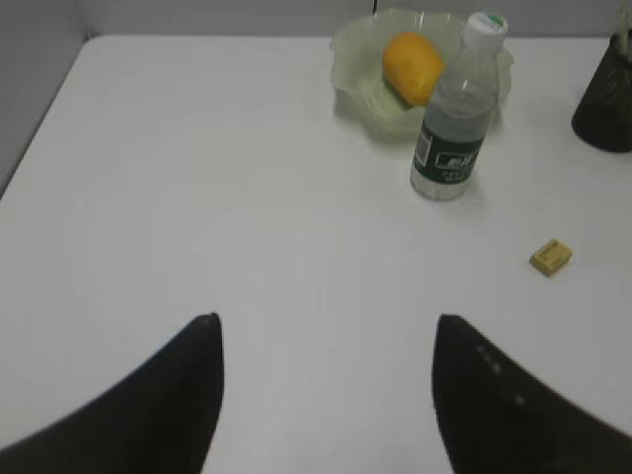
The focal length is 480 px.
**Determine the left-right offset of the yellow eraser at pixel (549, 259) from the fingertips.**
Right: 20.2 centimetres.

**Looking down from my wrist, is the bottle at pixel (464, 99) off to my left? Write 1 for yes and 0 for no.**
0

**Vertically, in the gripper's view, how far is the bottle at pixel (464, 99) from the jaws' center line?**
Up: 2.4 centimetres.

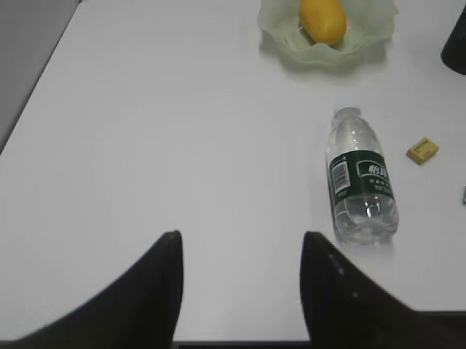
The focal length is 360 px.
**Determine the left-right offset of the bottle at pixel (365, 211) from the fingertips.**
Right: 12.3 centimetres.

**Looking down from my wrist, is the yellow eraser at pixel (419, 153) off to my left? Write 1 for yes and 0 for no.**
0

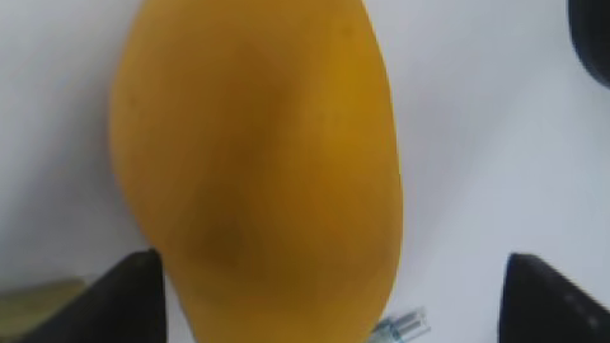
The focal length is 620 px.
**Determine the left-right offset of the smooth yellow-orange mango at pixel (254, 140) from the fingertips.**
Left: 1.5 centimetres.

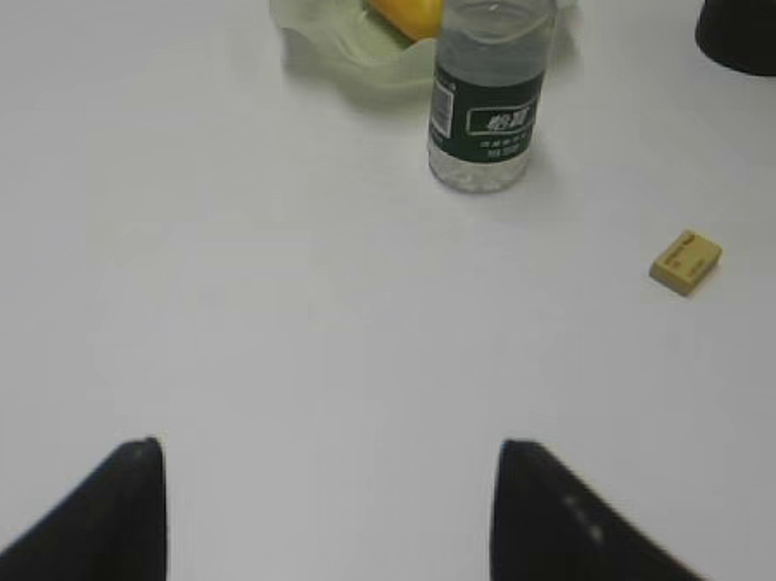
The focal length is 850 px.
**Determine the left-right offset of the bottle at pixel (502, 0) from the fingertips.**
Right: 8.8 centimetres.

